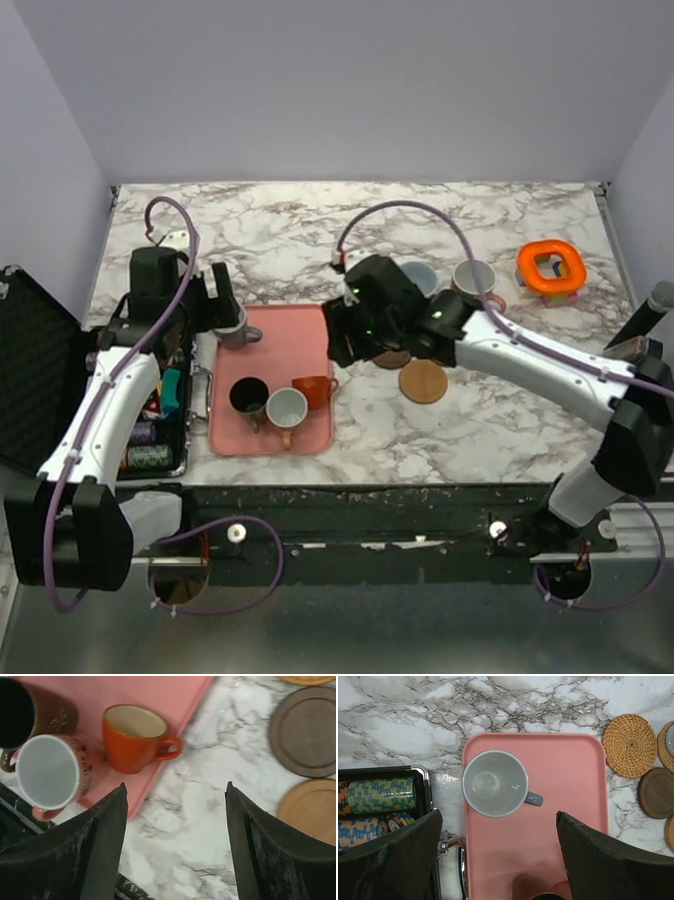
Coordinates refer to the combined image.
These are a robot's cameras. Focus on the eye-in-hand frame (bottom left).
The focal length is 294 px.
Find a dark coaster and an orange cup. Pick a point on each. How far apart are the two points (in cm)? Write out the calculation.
Dark coaster: at (314, 731), depth: about 28.5 cm
Orange cup: at (135, 735), depth: about 27.6 cm
Gap in the image plane: about 17.4 cm
Depth gap = 28.5 - 27.6 = 0.9 cm
Distance = sqrt(gap in the image plane^2 + depth gap^2) = sqrt(17.4^2 + 0.9^2) = 17.4 cm
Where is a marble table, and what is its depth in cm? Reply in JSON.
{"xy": [208, 762], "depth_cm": 31.9}
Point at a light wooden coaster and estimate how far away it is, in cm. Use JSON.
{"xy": [324, 813], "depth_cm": 29.1}
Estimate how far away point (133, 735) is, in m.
0.267
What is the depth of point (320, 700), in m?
0.281
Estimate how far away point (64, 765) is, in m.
0.295
